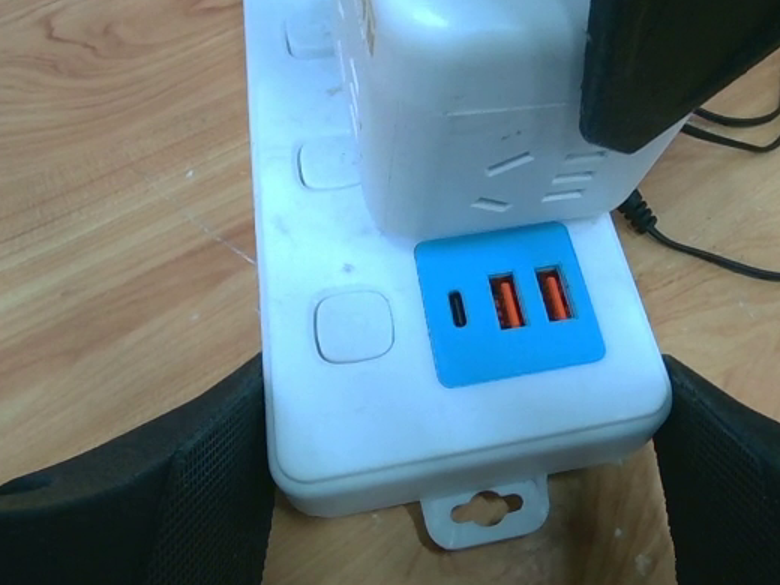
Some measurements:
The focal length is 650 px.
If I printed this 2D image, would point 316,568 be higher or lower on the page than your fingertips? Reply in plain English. In the 2D image, point 316,568 appears lower than the fingertips.
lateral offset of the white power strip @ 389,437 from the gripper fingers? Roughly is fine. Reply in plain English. Approximately 16 millimeters to the left.
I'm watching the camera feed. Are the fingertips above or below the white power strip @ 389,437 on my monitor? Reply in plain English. In the image, the fingertips are above the white power strip @ 389,437.
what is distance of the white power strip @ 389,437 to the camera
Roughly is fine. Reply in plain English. The depth is 117 millimeters.
